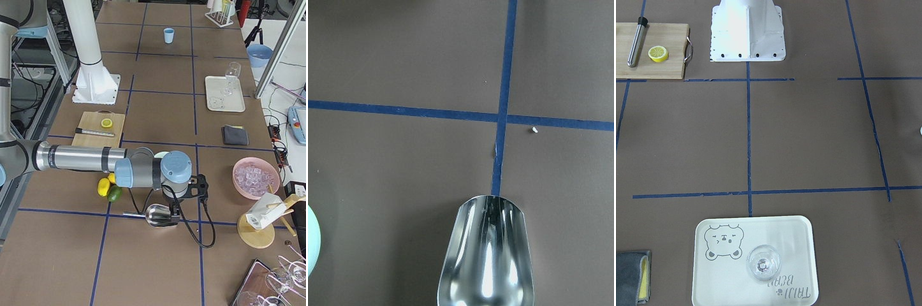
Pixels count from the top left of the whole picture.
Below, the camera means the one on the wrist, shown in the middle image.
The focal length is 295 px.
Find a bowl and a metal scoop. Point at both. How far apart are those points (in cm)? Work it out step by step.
Bowl: pixel (312, 243), depth ≈ 31.5 cm
Metal scoop: pixel (486, 255), depth ≈ 31.5 cm
Difference across the image ≈ 18.6 cm
Depth difference = 31.5 − 31.5 = 0.0 cm
Total distance = √(difference across the image² + depth difference²) = √(18.6² + 0.0²) = 18.6 cm
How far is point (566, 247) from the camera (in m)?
0.331
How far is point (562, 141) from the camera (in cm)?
33.5
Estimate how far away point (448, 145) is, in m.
0.345
